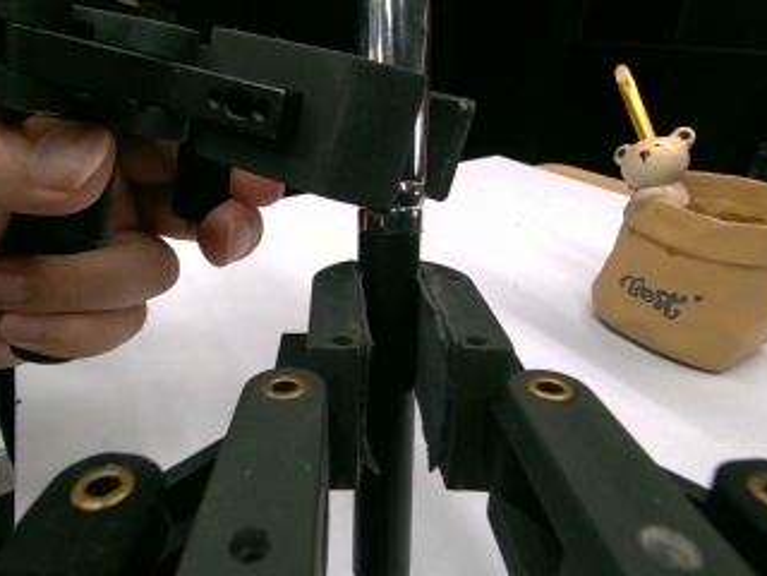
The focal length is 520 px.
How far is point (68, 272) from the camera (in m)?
0.154
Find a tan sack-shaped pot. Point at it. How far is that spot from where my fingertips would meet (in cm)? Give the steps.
Where the fingertips would meet: at (382, 318), depth: about 11.2 cm
Tan sack-shaped pot: at (693, 284), depth: about 23.7 cm
Ahead = object depth - fingertip depth = 23.7 - 11.2 = 12.5 cm
Right of the fingertips: about 15.3 cm
Down from the fingertips: about -0.8 cm
Straight-line distance = sqrt(ahead^2 + right^2 + down^2) = sqrt(12.5^2 + 15.3^2 + (-0.8)^2) = 19.8 cm
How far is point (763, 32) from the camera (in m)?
1.224
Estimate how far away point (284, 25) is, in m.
1.013
